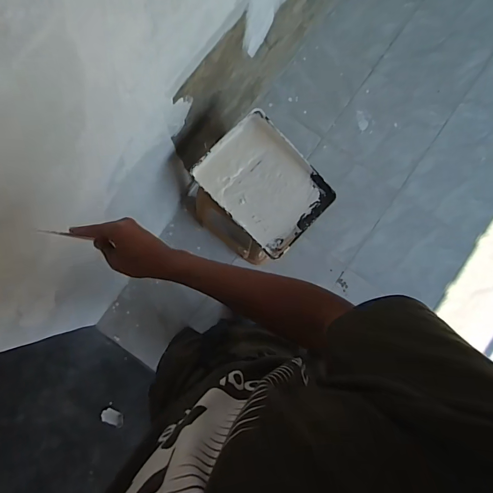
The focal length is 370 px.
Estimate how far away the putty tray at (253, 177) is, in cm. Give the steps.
Endpoints: (213, 145), (297, 239)
Real size ≈ 36.6 cm
Size in the image = √((297 − 213)² + (239 − 145)²) = 126 px
Distance = focal length × real size ÷ size in the image = 370 × 36.6 ÷ 126 = 107.5 cm
